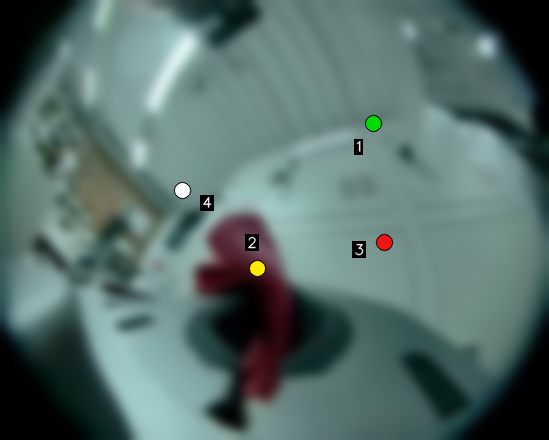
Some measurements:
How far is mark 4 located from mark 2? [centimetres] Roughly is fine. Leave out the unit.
431
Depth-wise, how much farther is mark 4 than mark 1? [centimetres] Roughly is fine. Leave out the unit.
298
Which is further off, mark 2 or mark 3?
mark 3
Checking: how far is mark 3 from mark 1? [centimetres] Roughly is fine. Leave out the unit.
49
